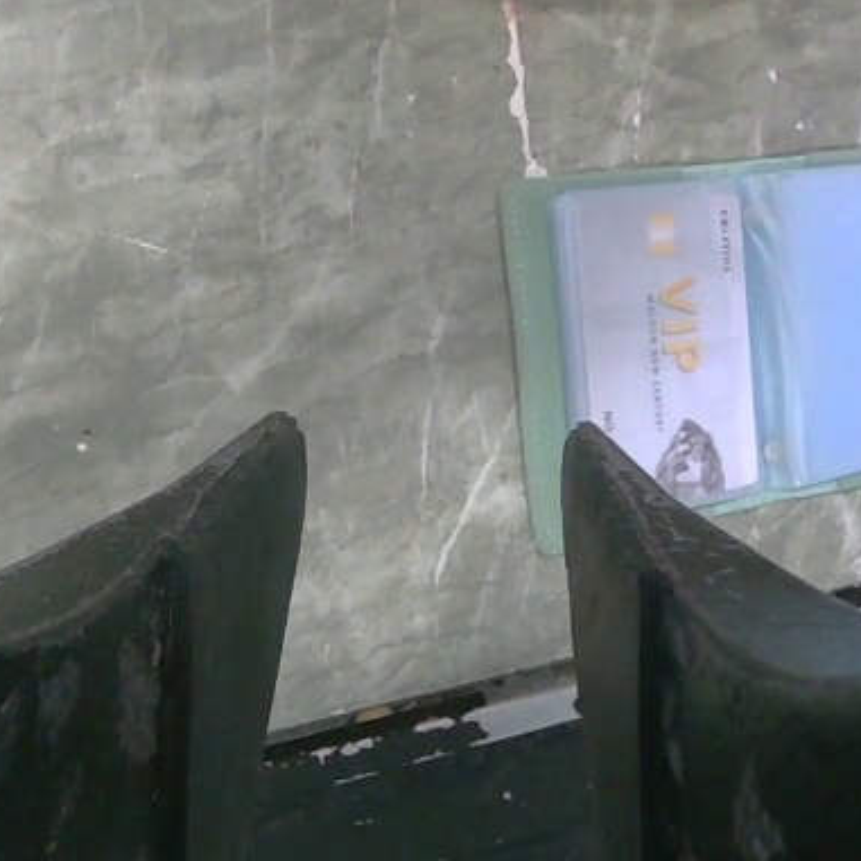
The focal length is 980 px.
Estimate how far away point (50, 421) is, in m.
0.234
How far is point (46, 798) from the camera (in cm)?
6.0
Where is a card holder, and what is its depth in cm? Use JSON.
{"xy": [771, 272], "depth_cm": 28.7}
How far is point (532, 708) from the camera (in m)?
0.275
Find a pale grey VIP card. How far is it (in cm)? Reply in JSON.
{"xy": [651, 238], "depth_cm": 27.1}
